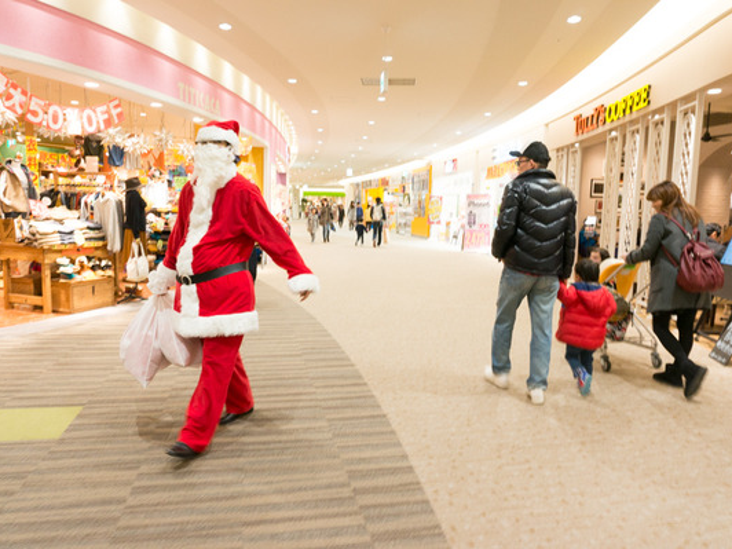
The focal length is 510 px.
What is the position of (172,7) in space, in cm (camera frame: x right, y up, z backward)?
(-226, 312, -593)

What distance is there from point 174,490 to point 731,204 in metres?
11.9

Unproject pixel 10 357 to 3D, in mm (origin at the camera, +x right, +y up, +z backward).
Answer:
(-2904, -674, -4136)

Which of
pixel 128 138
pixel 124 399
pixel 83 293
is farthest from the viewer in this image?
pixel 128 138

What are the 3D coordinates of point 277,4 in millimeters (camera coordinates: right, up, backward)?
(-1023, 3106, -5845)

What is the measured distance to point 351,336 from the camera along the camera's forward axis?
502cm

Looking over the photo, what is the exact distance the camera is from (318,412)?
3.11 m

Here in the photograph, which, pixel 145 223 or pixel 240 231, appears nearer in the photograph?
pixel 240 231

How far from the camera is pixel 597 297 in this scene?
339cm

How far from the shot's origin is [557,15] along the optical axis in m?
6.06

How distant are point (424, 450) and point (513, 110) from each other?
11.0 metres

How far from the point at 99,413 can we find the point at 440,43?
6437 millimetres

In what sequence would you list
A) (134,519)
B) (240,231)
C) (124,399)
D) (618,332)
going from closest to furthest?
(134,519), (240,231), (124,399), (618,332)

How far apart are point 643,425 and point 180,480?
259 centimetres

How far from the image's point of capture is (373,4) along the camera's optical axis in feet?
19.1

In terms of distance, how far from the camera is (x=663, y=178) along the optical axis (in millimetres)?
6276

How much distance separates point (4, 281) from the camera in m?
5.93

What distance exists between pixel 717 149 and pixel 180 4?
889 centimetres

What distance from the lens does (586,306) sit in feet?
11.2

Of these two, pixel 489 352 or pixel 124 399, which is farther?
pixel 489 352

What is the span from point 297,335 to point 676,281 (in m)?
3.24

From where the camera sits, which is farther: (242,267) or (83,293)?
(83,293)

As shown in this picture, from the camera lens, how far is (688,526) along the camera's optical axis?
6.75 ft
